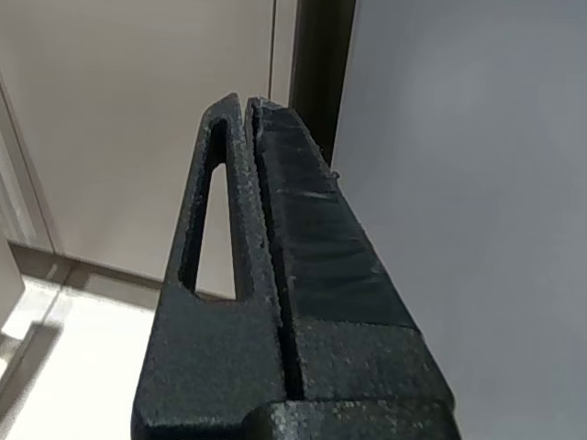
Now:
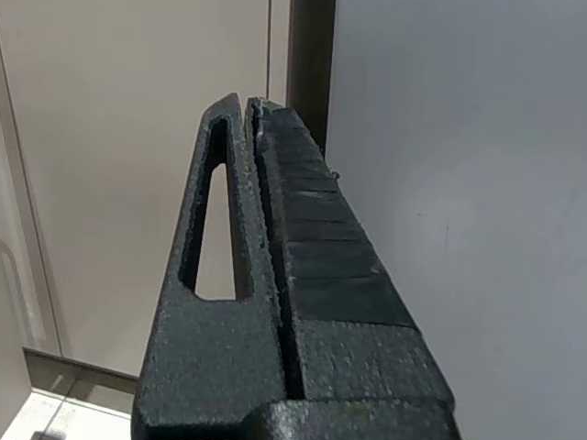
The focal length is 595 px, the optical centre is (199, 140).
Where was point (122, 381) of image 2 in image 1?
[119, 274]
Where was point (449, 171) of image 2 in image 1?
[504, 89]
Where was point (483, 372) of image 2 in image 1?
[508, 295]
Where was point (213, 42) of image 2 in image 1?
out of view
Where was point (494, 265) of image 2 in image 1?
[541, 193]
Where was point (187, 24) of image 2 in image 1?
out of view
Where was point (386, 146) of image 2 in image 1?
[427, 56]
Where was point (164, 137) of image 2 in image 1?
[151, 29]
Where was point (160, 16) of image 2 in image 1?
out of view
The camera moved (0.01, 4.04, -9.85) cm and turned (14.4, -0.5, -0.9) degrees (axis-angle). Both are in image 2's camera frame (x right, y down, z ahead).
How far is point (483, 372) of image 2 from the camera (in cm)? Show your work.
Same point in image 1: (508, 295)
Lens distortion: small
Without the rotation = (508, 295) rotated by (-14.4, 0.5, 0.9) degrees = (544, 477)
Parallax in y = 477 - 372 = 105 px
Pixels from centre = 477 - 140 = 337 px
Depth = (focal length * move down - pixels from centre * move ahead) / parallax = (595 * 4.04 - 337 * (-9.85)) / 105 = (2403.8 - (-3319.45)) / 105 = 5723.25 / 105 = 54.5 cm
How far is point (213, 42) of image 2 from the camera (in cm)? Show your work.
Same point in image 1: out of view, so can't triangulate
Depth: about 59.5 cm
